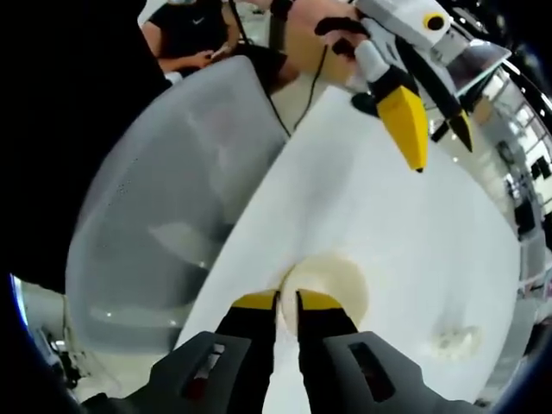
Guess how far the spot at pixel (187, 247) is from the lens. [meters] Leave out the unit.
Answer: 0.240
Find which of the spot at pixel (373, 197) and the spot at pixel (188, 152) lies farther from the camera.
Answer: spot at pixel (373, 197)
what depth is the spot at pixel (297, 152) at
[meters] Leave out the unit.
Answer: 0.307
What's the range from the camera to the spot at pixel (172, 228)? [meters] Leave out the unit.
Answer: 0.211
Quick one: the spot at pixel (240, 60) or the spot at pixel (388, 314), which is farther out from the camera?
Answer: spot at pixel (388, 314)
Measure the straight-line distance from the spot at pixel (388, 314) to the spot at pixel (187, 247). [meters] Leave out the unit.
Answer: 0.326
